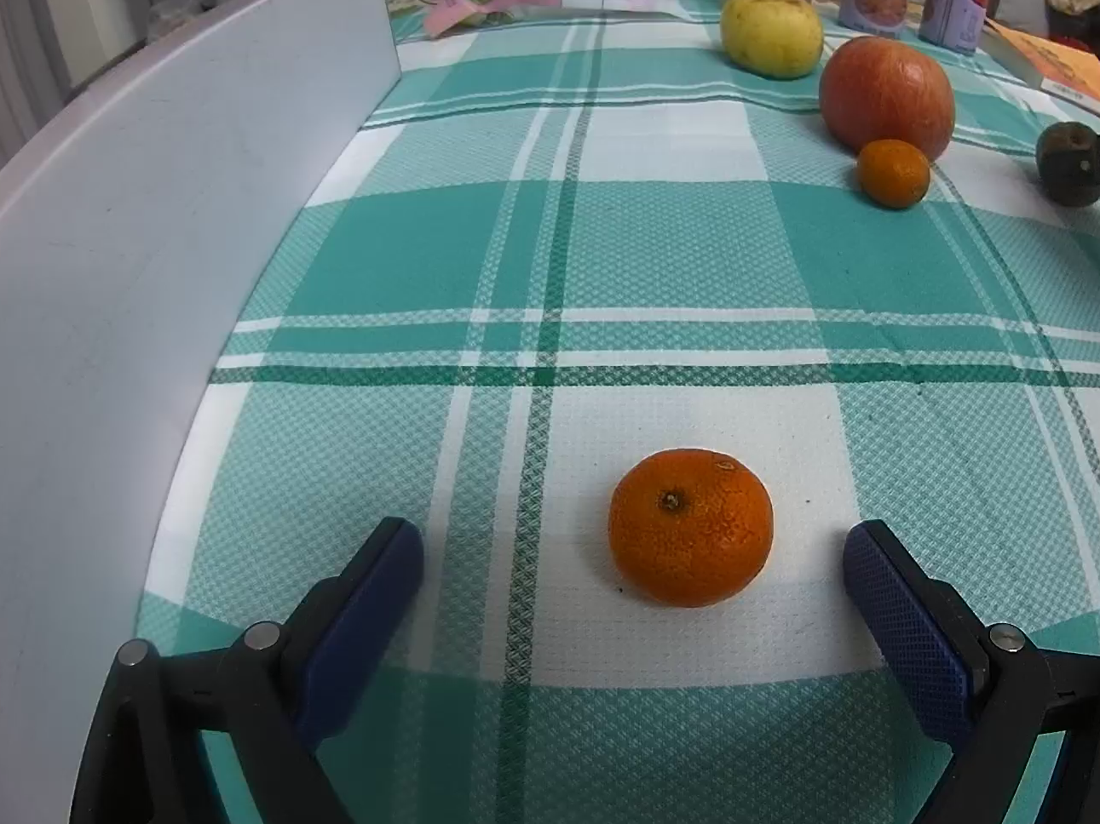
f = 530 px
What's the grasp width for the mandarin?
32 millimetres
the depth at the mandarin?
93 millimetres
